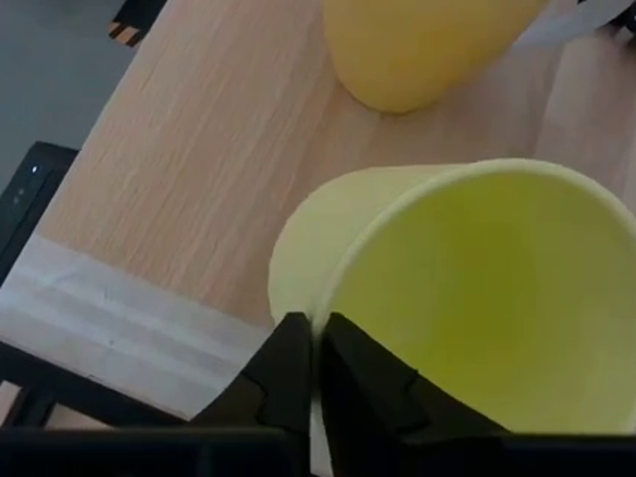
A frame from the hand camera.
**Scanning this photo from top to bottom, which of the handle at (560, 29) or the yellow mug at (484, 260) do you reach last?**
The yellow mug.

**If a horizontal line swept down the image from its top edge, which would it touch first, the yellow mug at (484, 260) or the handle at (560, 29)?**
The handle.

